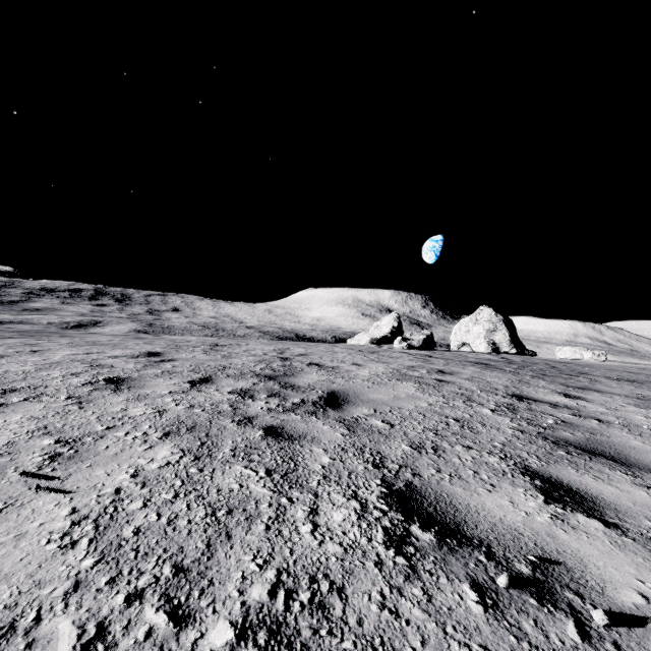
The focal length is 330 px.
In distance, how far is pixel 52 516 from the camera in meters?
1.50

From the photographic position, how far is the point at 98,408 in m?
3.07

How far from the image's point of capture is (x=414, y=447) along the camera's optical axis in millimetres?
2619

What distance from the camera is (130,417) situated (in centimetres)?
287

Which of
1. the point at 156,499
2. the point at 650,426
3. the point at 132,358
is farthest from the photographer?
the point at 132,358

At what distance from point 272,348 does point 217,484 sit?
10.2 m

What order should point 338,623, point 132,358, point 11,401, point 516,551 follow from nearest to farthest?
point 338,623 → point 516,551 → point 11,401 → point 132,358

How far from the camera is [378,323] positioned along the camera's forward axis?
140 feet

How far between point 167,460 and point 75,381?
286 centimetres

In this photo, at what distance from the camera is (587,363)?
1619 cm

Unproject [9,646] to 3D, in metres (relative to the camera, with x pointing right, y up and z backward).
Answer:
(-0.92, -0.93, -0.95)

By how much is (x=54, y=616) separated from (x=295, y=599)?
2.53 ft

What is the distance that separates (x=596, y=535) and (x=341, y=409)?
88.8 inches

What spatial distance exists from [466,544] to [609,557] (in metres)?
0.65

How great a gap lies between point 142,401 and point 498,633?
337cm

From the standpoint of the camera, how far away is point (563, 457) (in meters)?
2.66

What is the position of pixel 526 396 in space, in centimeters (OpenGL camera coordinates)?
(317, -111, -513)

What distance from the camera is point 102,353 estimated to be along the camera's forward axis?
23.2ft

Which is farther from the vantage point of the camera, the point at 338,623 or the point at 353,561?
the point at 353,561

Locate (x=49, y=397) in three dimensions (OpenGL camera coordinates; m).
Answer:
(-2.85, -0.74, -3.36)

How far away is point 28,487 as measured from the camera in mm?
1722

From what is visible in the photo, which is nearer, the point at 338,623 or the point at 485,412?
the point at 338,623

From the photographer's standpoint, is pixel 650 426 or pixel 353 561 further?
pixel 650 426
